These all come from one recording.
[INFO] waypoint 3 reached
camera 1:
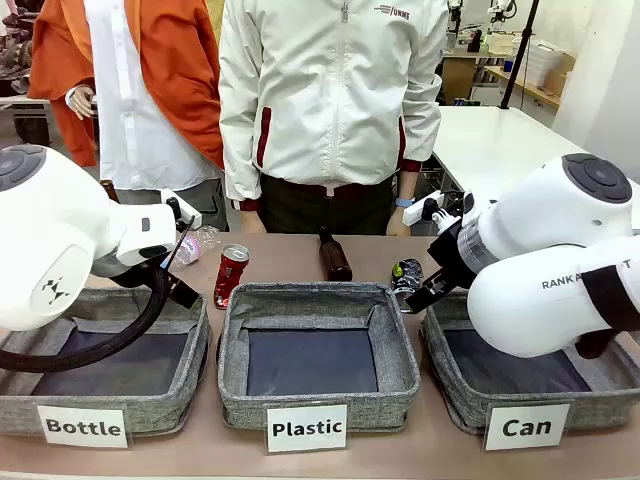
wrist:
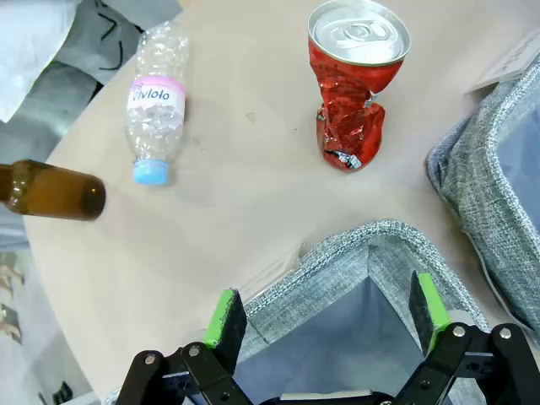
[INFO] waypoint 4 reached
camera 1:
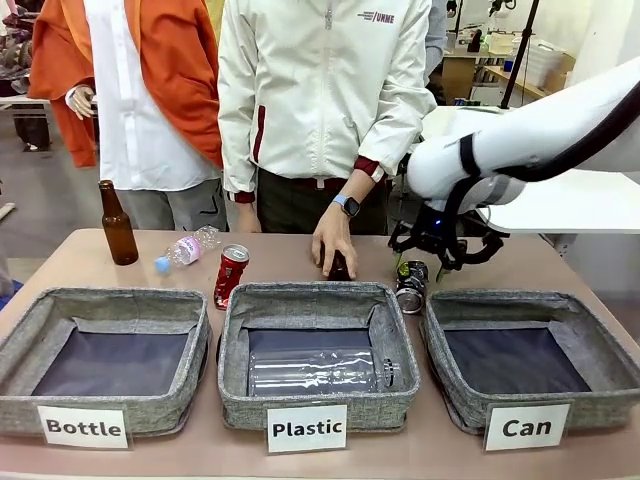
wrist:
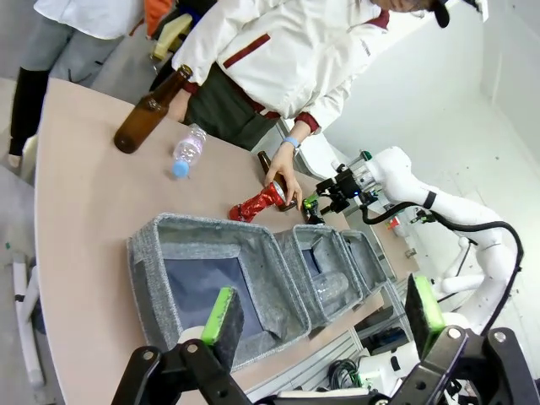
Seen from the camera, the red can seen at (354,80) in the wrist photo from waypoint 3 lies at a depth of 13.7 centimetres.
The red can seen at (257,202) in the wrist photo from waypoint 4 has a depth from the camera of 64.0 centimetres.
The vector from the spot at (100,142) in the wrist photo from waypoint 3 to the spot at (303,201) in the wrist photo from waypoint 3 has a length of 24.9 centimetres.
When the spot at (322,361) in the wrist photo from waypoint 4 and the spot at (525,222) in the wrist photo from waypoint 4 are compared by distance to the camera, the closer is the spot at (322,361) in the wrist photo from waypoint 4.
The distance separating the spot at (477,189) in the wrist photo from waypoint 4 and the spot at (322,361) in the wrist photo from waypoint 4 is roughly 251.3 centimetres.
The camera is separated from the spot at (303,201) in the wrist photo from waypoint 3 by 25.2 centimetres.
